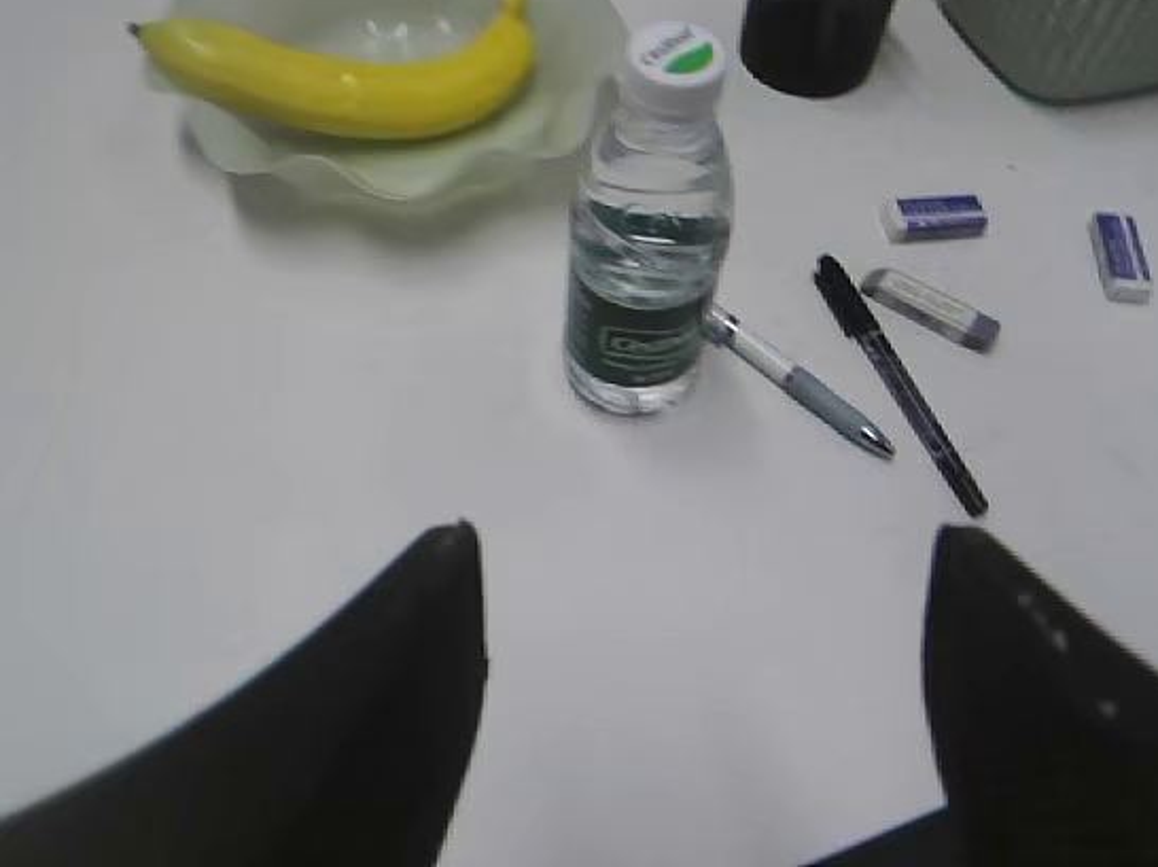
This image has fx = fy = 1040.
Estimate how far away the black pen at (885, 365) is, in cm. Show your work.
Real span ≈ 13.6 cm
Edge pixels: (819, 260), (978, 514)
Span in pixels = √((978 − 819)² + (514 − 260)²) = 300 px
Distance = focal length × real span ÷ span in pixels = 1040 × 13.6 ÷ 300 = 47.1 cm
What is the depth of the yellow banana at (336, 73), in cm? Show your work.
Real span ≈ 15.9 cm
Edge pixels: (192, 93), (533, 46)
Span in pixels = √((533 − 192)² + (93 − 46)²) = 344 px
Distance = focal length × real span ÷ span in pixels = 1040 × 15.9 ÷ 344 = 48.1 cm
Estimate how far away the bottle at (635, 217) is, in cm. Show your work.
Real span ≈ 5.4 cm
Edge pixels: (571, 214), (730, 222)
Span in pixels = √((730 − 571)² + (222 − 214)²) = 159 px
Distance = focal length × real span ÷ span in pixels = 1040 × 5.4 ÷ 159 = 35.3 cm
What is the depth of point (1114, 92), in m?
0.583
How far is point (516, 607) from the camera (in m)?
0.381
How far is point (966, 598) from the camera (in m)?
0.102
